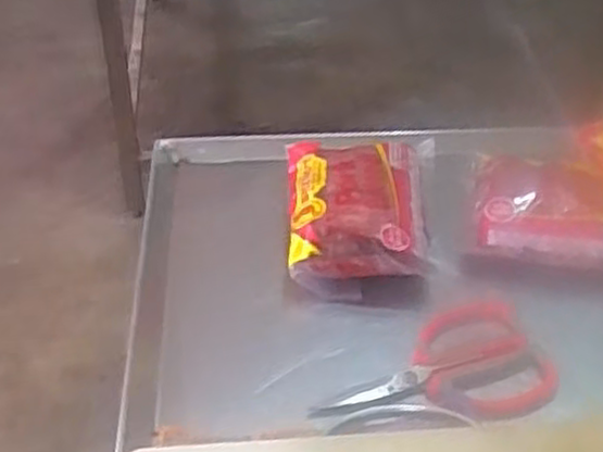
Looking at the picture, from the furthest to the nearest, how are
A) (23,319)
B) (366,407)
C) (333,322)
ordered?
(23,319) → (333,322) → (366,407)

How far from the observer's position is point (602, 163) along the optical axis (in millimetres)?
596

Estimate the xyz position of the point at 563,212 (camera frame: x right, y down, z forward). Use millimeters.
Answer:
(184, -9, 569)

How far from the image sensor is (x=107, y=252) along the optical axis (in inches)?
71.22

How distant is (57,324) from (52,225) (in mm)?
401

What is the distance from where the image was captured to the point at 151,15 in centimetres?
259.5

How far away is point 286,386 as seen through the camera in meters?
0.500

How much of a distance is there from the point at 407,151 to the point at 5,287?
131.0 cm

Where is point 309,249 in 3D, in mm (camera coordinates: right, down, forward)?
(5, 15, 544)

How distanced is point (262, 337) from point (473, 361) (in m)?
0.137

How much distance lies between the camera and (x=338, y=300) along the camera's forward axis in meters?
0.556

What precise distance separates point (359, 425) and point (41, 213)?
1.689m

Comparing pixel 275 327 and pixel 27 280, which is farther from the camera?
pixel 27 280

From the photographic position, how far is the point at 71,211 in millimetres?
2039

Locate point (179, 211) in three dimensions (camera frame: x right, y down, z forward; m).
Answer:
(-0.095, -0.012, 0.653)

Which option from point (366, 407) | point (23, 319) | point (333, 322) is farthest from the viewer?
point (23, 319)

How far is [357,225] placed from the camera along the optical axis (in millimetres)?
554

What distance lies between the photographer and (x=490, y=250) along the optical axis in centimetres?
56.7

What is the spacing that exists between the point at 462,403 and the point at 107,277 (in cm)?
135.2

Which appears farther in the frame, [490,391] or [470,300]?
[470,300]

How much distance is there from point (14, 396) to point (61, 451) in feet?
0.504

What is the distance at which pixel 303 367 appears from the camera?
513 millimetres

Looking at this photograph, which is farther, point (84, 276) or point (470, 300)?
point (84, 276)
